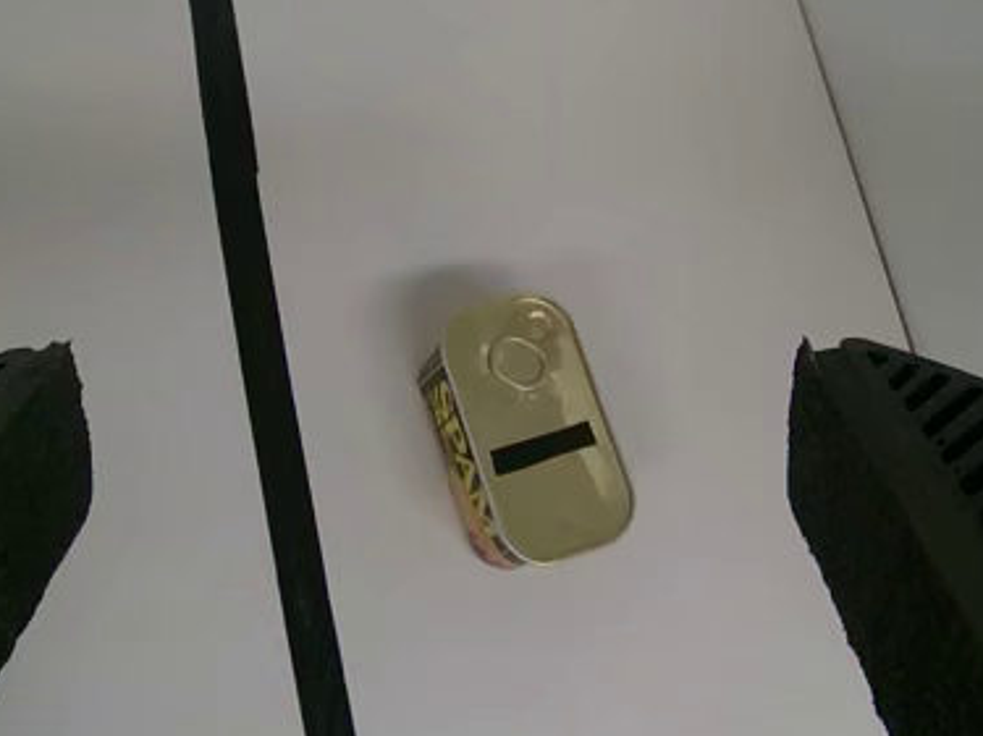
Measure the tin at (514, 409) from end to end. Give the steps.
Actual size ≈ 10.1 cm
Opposite edges: (479, 303), (564, 559)
Apparent size = √((564 - 479)² + (559 - 303)²) = 270 px
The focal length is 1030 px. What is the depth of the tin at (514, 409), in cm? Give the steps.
Depth = focal length × actual size / apparent size = 1030 × 10.1 / 270 = 38.5 cm
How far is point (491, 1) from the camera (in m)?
0.499
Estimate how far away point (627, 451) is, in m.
0.447
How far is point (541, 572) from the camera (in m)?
0.419
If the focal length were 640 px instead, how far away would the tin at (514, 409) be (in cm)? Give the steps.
Depth = focal length × actual size / apparent size = 640 × 10.1 / 270 = 23.9 cm
